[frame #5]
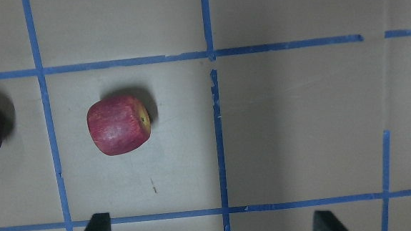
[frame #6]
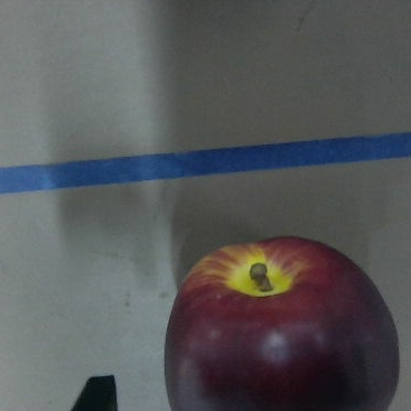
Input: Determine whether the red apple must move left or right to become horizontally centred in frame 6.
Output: Left
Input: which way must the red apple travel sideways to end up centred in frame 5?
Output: Right
